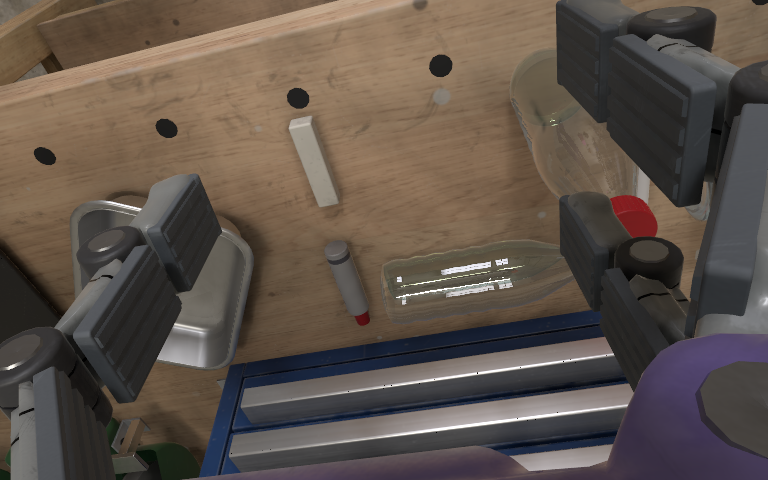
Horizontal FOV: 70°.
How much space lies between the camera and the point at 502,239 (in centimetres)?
55.1

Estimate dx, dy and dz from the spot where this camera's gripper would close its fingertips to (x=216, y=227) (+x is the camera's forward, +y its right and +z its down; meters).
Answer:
(0.015, -0.048, 0.009)

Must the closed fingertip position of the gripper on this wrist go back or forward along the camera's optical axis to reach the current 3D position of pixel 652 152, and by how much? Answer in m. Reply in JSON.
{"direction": "back", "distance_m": 0.054}

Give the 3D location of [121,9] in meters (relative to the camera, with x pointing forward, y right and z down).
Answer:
(1.023, -0.490, -0.430)

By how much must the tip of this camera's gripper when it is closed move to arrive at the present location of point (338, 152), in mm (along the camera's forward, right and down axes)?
(342, -39, -65)

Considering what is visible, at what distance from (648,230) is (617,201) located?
0.022m

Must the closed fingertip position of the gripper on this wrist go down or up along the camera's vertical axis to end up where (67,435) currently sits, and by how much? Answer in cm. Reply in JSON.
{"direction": "down", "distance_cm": 4.2}

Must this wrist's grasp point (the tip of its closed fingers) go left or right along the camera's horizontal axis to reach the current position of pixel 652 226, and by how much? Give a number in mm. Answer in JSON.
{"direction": "right", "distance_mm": 141}

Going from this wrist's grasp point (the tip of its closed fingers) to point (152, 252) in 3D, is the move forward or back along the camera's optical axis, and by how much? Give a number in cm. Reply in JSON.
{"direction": "back", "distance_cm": 2.0}

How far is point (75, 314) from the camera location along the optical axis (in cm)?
10.9

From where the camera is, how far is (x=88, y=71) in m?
0.466

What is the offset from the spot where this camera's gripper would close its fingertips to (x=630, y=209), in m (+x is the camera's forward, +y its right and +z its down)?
(0.133, 0.127, -0.003)

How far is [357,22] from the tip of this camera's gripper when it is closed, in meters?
0.311

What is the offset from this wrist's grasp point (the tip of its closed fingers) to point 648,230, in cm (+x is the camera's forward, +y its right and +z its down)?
(14.0, 14.0, 0.8)

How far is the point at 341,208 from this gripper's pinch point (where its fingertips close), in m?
0.384

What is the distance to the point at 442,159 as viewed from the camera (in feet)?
1.616

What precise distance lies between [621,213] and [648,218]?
0.049 ft

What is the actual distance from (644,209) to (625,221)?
0.037 feet

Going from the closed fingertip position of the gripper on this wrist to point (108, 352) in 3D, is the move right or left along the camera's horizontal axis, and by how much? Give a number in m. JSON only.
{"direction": "left", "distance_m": 0.052}

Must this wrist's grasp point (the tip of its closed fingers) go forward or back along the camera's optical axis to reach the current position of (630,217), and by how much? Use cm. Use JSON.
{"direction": "forward", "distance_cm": 13.5}
